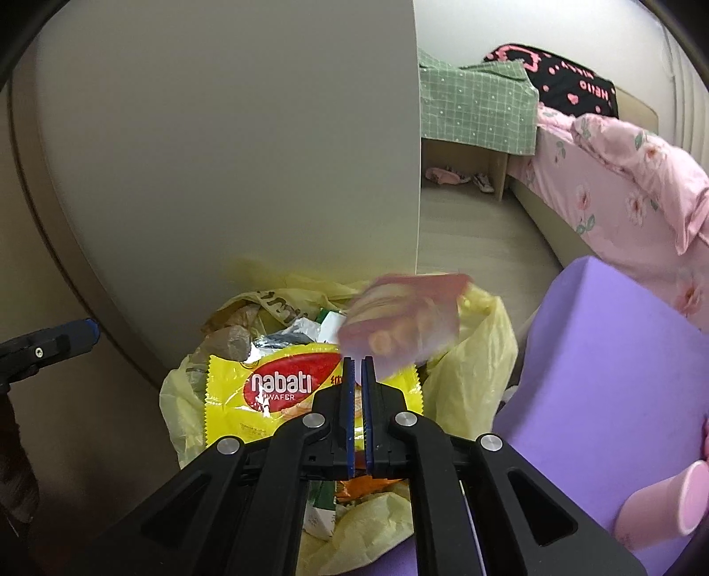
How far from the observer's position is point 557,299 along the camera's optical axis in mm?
272

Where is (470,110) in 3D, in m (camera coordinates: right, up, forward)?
(0.617, 1.003, 1.125)

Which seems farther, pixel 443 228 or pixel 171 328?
pixel 443 228

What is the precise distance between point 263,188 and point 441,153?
1813mm

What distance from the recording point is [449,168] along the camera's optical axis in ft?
5.482

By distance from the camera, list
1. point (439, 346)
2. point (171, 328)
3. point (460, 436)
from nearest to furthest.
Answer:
point (460, 436) → point (439, 346) → point (171, 328)

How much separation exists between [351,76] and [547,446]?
0.264 m

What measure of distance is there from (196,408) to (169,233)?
176 millimetres

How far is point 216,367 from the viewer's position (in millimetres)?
143

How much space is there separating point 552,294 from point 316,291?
0.311 meters

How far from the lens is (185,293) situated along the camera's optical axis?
0.291 m

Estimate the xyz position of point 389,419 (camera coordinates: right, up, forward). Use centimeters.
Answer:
(1.1, -3.9, 8.1)

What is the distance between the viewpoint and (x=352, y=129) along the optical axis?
14.7 cm

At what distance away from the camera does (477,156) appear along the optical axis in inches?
60.45

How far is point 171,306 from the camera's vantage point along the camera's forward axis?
32.0 cm

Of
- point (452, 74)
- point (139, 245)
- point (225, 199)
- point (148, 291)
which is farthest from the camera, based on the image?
point (452, 74)

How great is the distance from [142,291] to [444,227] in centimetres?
129.6

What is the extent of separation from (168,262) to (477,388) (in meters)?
0.321

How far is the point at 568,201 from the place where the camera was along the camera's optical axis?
824mm

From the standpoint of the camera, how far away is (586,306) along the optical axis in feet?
0.682

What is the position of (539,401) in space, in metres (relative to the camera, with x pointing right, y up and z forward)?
(0.134, -0.075, 0.155)

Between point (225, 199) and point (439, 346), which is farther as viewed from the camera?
point (225, 199)

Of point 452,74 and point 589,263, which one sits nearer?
point 589,263
